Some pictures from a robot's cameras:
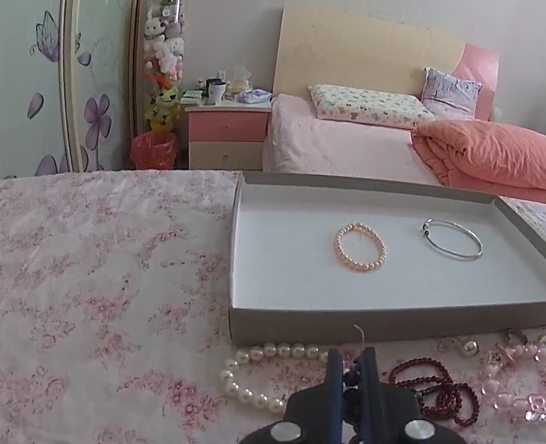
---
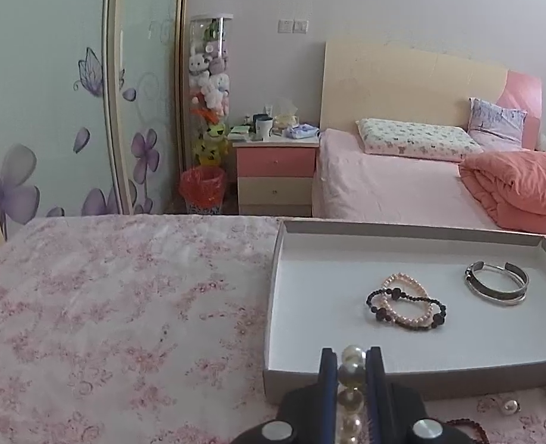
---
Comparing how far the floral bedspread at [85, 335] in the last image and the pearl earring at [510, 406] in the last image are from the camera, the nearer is the pearl earring.
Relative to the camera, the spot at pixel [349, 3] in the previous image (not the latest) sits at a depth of 1910mm.
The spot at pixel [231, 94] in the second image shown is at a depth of 2176mm.
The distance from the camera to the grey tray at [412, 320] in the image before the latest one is 226mm.
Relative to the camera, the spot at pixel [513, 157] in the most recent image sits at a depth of 1181mm.
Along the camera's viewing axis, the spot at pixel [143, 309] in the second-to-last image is 256mm out.
